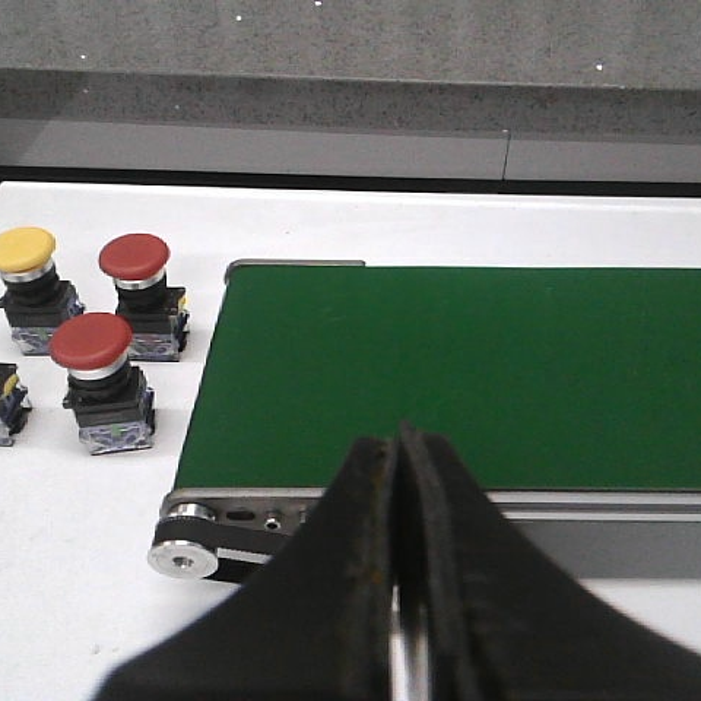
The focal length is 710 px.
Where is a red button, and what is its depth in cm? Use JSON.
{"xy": [89, 342], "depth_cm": 34.9}
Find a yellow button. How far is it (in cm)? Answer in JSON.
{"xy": [21, 249], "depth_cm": 40.5}
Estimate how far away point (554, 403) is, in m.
0.335
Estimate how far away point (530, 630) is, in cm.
6.4
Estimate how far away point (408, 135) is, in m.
0.561
